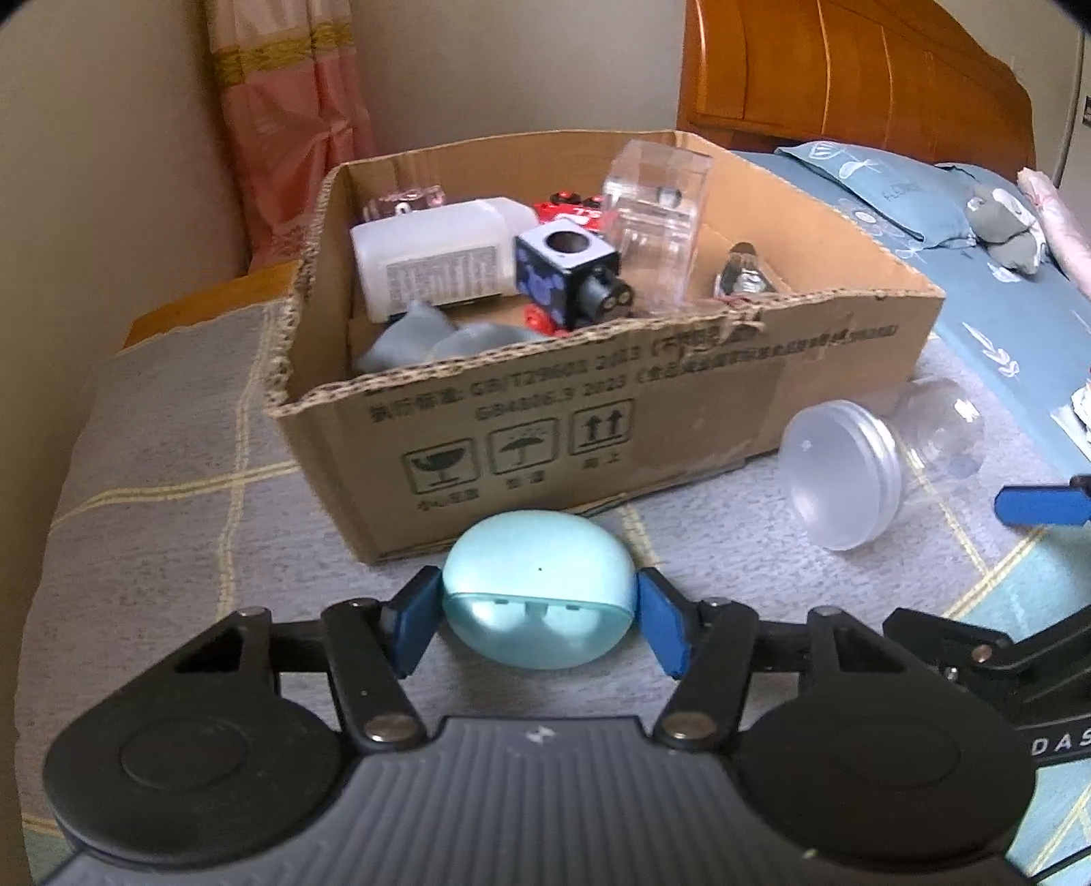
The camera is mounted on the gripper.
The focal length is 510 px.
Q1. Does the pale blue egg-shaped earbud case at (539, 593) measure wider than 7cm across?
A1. no

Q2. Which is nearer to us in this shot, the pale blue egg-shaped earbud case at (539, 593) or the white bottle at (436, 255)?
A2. the pale blue egg-shaped earbud case

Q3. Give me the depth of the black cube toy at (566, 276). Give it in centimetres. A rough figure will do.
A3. 18cm

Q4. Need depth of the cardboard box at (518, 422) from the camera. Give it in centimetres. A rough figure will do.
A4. 14cm

